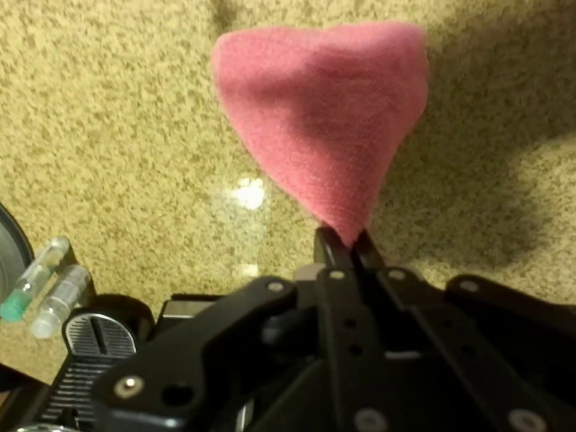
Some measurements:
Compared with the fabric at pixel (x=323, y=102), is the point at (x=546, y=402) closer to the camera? Yes.
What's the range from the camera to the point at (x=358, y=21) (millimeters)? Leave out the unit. 386
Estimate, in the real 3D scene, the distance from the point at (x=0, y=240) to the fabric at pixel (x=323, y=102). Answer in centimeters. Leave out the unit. 49.1
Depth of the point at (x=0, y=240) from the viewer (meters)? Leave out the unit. 0.505
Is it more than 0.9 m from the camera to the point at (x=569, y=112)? No.
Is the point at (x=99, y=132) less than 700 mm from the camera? Yes.
